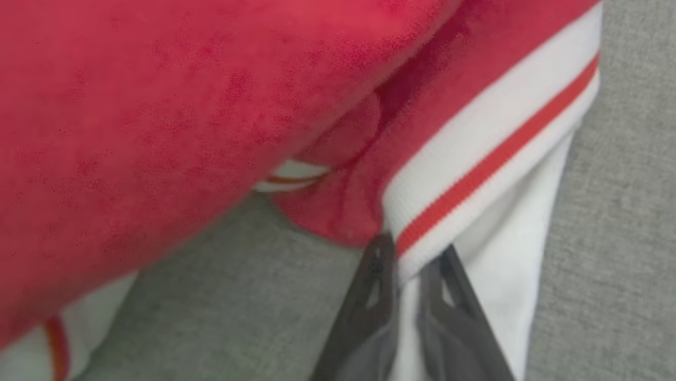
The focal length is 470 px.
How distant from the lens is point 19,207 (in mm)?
58

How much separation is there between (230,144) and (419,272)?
0.046m

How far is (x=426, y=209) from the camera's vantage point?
95 mm

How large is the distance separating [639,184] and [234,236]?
3.84 inches

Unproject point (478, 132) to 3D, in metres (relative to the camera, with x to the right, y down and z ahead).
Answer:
(0.030, -0.012, 0.097)

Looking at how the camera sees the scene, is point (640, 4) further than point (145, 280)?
Yes

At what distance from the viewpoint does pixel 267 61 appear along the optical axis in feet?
0.214

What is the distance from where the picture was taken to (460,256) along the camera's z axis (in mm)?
97

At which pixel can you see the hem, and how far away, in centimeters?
[497,135], 9.7 centimeters

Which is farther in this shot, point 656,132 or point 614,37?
point 614,37

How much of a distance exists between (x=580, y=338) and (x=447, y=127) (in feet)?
0.169

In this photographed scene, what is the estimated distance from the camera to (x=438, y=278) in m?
0.087

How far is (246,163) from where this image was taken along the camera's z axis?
2.73 inches

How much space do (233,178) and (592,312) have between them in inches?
2.94

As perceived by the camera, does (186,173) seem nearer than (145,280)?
Yes

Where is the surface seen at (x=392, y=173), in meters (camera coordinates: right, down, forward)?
(0.012, -0.004, 0.099)

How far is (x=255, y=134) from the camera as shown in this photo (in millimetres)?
67

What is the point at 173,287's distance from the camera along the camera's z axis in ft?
0.357
